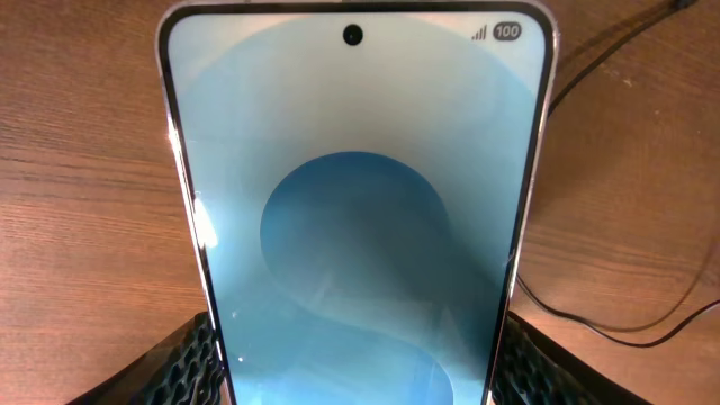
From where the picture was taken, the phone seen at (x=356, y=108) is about 69 mm away.
